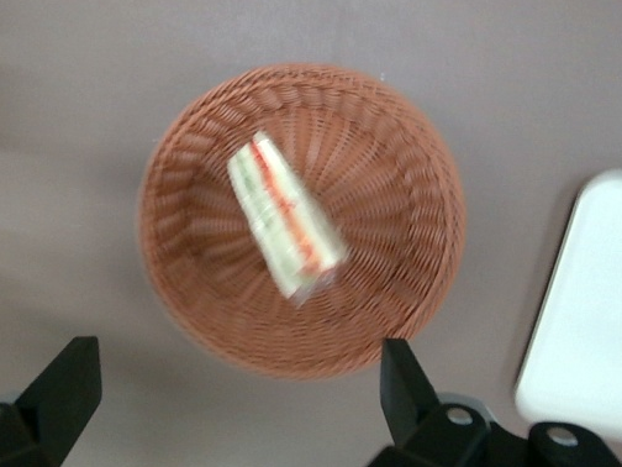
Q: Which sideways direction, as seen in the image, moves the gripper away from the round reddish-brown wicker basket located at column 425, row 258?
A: left
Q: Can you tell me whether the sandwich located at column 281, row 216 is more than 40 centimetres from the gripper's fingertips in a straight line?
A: no
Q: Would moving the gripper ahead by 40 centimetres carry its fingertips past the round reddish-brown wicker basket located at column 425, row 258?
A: yes
